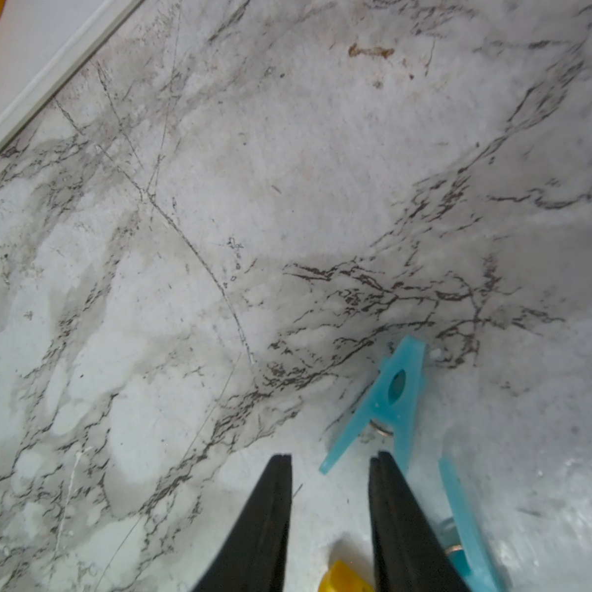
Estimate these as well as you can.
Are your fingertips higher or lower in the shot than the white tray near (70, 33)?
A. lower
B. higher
A.
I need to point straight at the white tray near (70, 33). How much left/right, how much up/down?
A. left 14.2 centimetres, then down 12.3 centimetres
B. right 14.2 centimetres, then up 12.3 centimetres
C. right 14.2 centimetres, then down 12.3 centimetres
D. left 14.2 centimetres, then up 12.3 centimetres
D.
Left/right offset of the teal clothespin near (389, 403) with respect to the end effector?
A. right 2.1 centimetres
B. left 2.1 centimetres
A.
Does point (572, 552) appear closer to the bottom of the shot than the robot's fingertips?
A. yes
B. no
A.
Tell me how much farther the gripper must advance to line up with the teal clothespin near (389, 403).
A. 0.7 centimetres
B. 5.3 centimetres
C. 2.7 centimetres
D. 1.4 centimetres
C.
